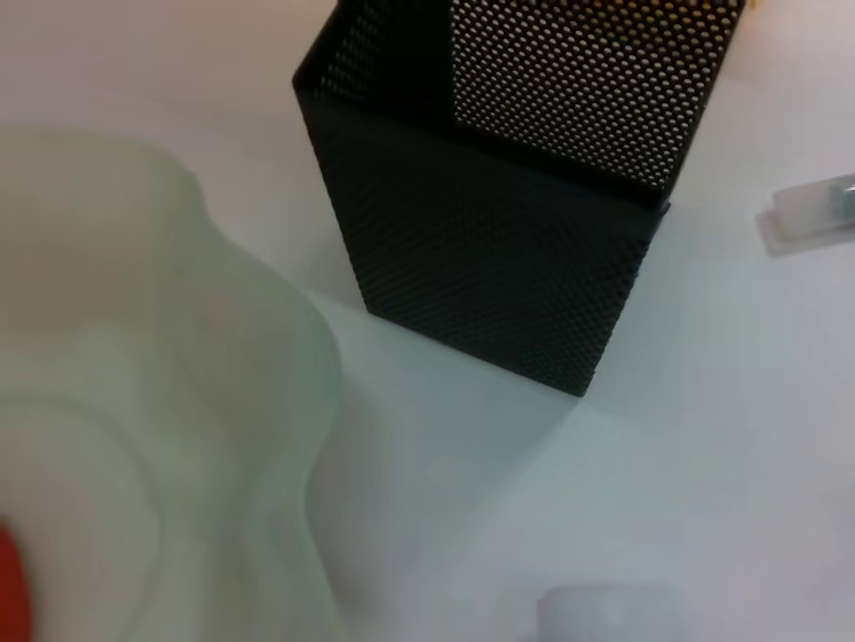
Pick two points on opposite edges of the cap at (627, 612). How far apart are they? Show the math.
Real size ≈ 3.9 cm
Edge pixels: (537, 612), (686, 612)
Size in the image = 686 - 537 = 149 px
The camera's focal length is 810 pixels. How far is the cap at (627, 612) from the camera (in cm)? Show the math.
Depth = focal length · real size / size in the image = 810 · 3.9 / 149 = 21.2 cm
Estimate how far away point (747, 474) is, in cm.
22.9
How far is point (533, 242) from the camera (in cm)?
16.9
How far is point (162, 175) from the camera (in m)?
0.222
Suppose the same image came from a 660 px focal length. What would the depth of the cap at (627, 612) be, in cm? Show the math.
Depth = focal length · real size / size in the image = 660 · 3.9 / 149 = 17.3 cm
